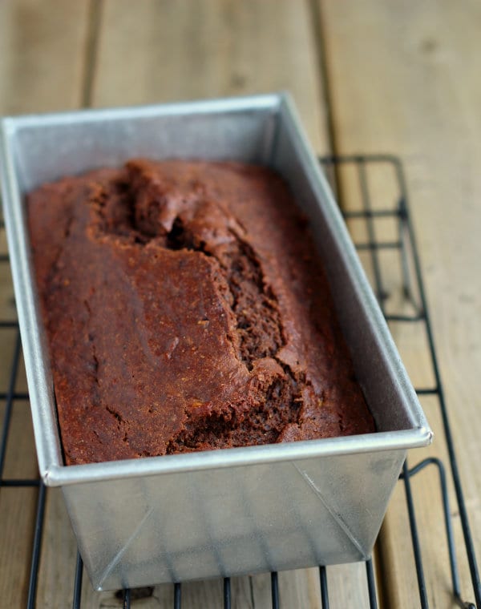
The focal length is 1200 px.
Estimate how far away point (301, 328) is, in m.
0.407
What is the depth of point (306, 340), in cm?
40.5
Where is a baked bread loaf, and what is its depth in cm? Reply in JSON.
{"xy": [186, 313], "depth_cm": 39.3}
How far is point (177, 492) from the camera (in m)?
0.347
